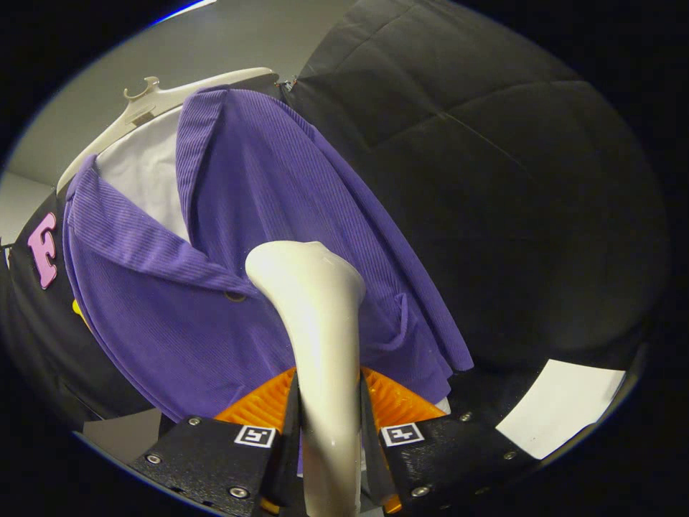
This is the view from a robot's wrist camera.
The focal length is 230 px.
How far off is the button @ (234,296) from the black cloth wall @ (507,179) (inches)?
Approximately 23.6 inches.
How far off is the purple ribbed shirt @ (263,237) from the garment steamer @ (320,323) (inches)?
Approximately 3.7 inches.
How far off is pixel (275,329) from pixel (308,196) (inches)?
Approximately 4.7 inches.
